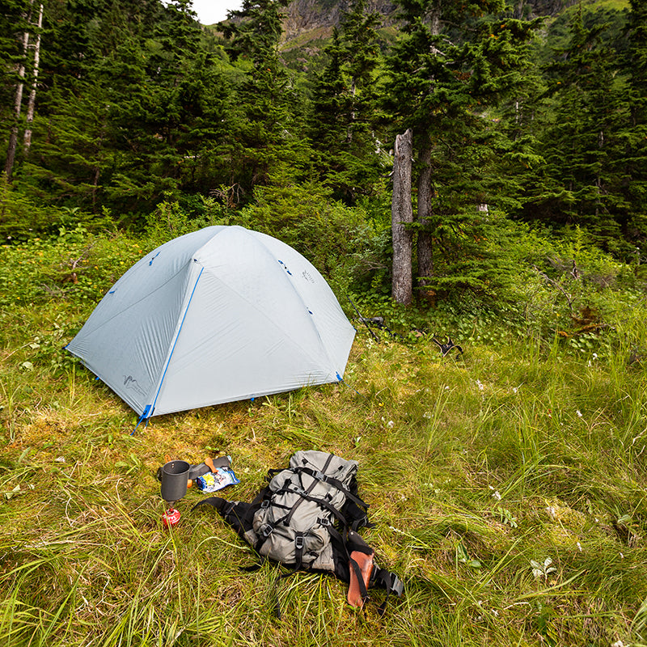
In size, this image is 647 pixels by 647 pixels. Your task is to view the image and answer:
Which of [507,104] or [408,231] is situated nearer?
[408,231]

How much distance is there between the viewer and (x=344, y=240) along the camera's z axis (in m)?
7.18

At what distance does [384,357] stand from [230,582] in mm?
2932

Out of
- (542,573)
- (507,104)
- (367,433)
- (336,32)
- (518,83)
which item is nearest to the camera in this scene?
(542,573)

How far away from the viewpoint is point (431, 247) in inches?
207

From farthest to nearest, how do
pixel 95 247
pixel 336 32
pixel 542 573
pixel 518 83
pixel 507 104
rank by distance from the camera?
pixel 507 104 > pixel 336 32 > pixel 95 247 > pixel 518 83 > pixel 542 573

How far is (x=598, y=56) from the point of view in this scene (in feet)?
36.2

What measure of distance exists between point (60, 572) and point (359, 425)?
2.26m

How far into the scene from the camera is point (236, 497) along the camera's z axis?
234cm

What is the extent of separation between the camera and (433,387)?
11.3ft

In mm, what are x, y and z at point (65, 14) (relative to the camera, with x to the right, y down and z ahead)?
(-13380, -16068, 16391)

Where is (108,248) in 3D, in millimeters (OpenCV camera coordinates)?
(-4431, -1544, 6512)

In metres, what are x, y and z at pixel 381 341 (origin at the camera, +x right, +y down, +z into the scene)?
(0.84, 0.27, 4.61)

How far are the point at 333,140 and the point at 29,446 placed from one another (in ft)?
42.3

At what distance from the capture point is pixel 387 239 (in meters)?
5.78

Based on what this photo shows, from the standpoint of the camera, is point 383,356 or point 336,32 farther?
point 336,32

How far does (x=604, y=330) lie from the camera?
13.3 feet

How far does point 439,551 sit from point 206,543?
1.46 metres

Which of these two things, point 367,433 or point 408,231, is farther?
point 408,231

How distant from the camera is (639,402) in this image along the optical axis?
267cm

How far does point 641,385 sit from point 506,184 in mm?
3090

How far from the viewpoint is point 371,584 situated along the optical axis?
1778mm

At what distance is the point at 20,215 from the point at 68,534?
9884mm
